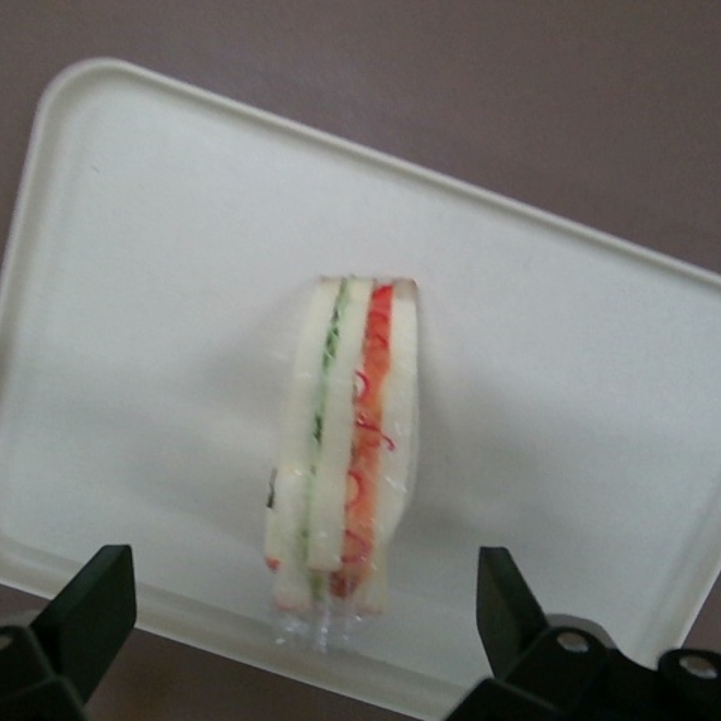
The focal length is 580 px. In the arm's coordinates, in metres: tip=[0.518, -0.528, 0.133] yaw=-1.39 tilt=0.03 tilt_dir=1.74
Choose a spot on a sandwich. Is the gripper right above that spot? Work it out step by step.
Sandwich: at (343, 451)
Going straight down, the gripper lands at: (327, 473)
Gap right in the image ≈ 0.007 m
Gap up in the image ≈ 0.009 m
Image right, in the arm's axes = (cos(yaw), sin(yaw)) = (cos(-1.39), sin(-1.39)) = (0.180, -0.984)
Image up, in the arm's axes = (-sin(yaw), cos(yaw)) = (0.984, 0.180)
Move = gap right × image right + gap up × image up = 0.007 × (0.180, -0.984) + 0.009 × (0.984, 0.180) = (0.010, -0.005) m
New position = tip + move = (0.518, -0.528) + (0.010, -0.005) = (0.528, -0.533) m
Length of the move = √(0.010² + (-0.005)²) = 0.011 m
Lined up (within 0.02 m)? 0.011 < 0.02, so yes
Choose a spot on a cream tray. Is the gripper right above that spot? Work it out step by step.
Cream tray: at (621, 391)
Going straight down, the gripper lands at: (327, 473)
Gap right in the image ≈ 0.140 m
Gap up in the image ≈ 0.020 m
Image right, in the arm's axes = (cos(yaw), sin(yaw)) = (cos(-1.39), sin(-1.39)) = (0.180, -0.984)
Image up, in the arm's axes = (-sin(yaw), cos(yaw)) = (0.984, 0.180)
Move = gap right × image right + gap up × image up = 0.140 × (0.180, -0.984) + 0.020 × (0.984, 0.180) = (0.045, -0.134) m
New position = tip + move = (0.518, -0.528) + (0.045, -0.134) = (0.563, -0.662) m
Length of the move = √(0.045² + (-0.134)²) = 0.141 m
Lined up (within 0.02 m)? 0.141 ≥ 0.02, so no
